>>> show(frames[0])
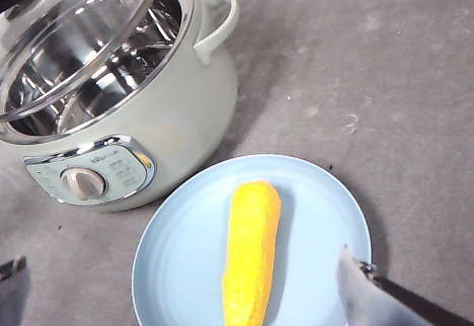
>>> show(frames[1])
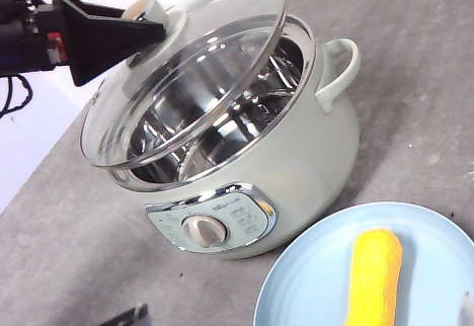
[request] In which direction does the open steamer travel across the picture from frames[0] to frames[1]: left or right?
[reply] right
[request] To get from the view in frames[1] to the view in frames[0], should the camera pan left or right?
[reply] right
